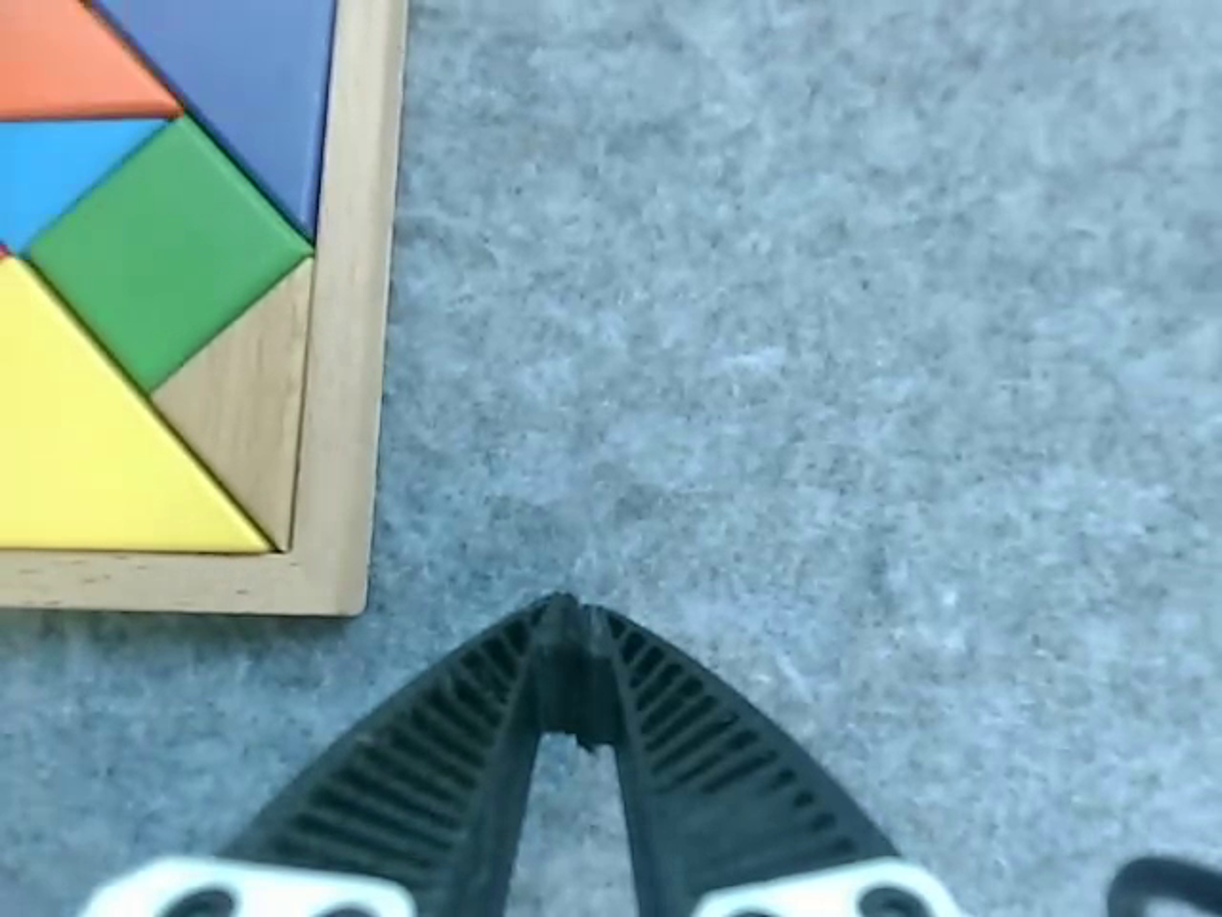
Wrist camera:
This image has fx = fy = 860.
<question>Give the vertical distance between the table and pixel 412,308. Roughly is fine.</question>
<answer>0 millimeters</answer>
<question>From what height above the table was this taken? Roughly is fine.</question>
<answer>140 millimeters</answer>
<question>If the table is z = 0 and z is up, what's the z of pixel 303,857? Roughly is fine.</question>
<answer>55 millimeters</answer>
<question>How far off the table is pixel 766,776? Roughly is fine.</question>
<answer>43 millimeters</answer>
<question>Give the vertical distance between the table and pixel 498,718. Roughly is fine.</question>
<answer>36 millimeters</answer>
